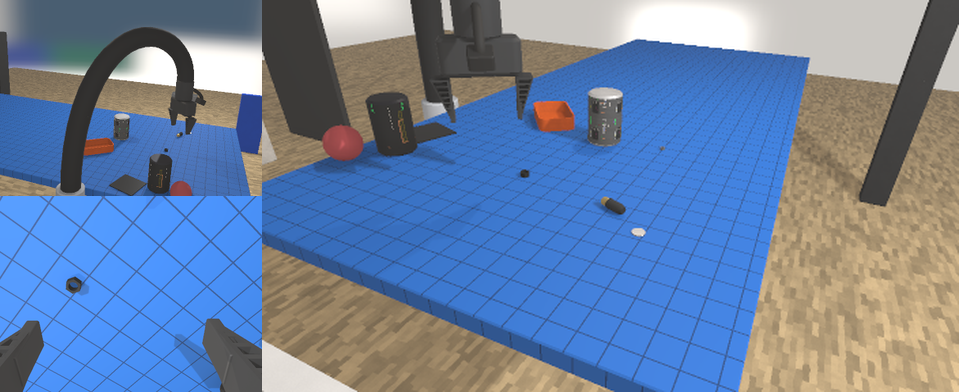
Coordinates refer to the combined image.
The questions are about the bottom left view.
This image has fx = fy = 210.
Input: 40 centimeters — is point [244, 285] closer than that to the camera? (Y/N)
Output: Y
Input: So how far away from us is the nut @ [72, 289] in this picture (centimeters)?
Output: 23.9 centimeters
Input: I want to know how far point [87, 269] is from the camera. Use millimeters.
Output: 233 millimeters
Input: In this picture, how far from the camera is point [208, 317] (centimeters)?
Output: 27.1 centimeters
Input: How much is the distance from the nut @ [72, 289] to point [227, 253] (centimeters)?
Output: 18.0 centimeters
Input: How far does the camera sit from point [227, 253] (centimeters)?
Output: 23.2 centimeters
